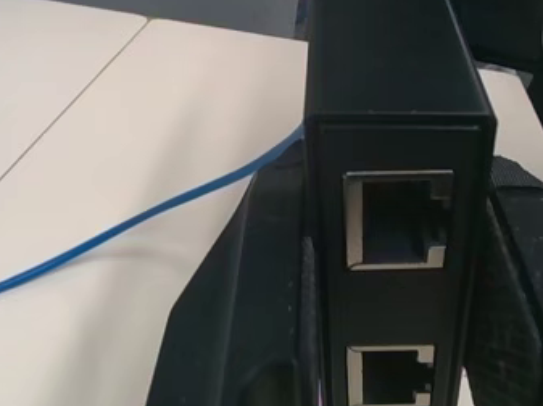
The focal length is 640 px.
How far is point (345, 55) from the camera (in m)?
0.082
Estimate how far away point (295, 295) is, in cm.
6.4
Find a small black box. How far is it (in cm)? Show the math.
Pixel: (400, 123)
Endpoints: (308, 195), (485, 195)
Apparent size = 485 - 308 = 177 px
Physical size: about 2.0 cm
Distance from the camera = focal length * physical size / apparent size = 640 * 2.0 / 177 = 7.2 cm
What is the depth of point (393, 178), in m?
0.072
